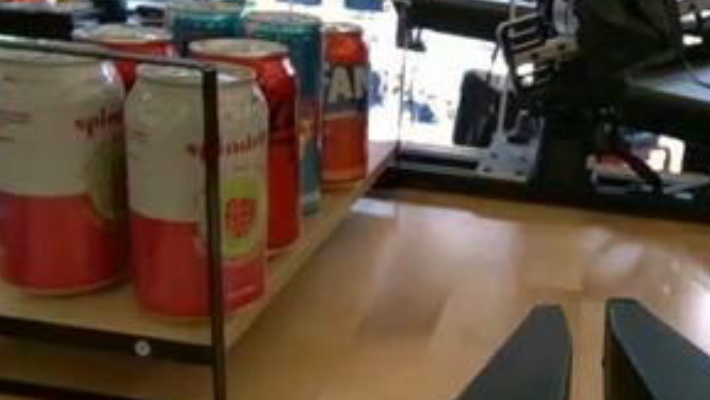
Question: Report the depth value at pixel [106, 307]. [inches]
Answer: About 17 in

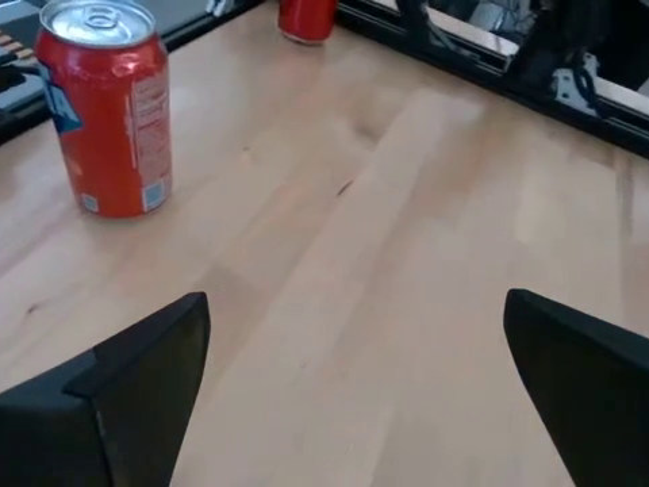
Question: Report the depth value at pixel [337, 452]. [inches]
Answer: About 9 in

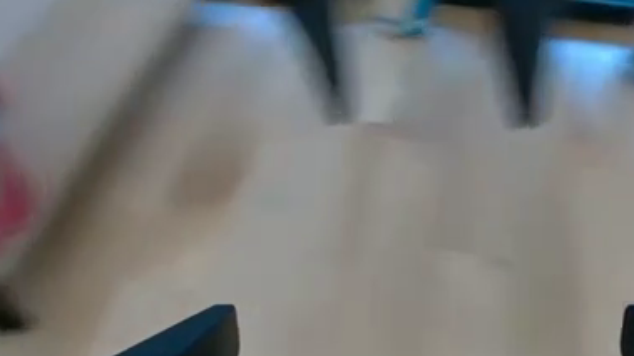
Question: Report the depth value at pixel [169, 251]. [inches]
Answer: About 14 in

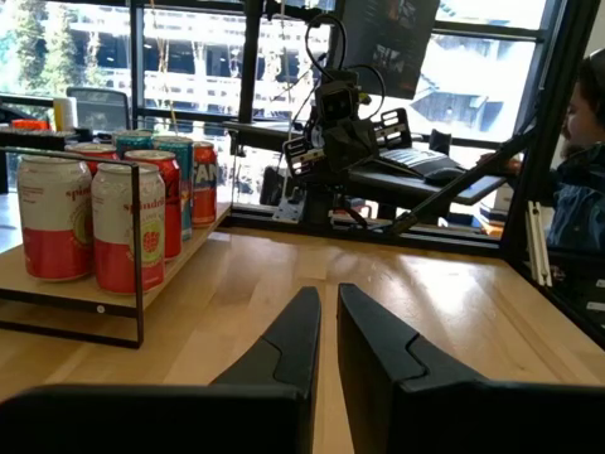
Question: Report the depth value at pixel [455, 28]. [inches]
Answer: About 131 in

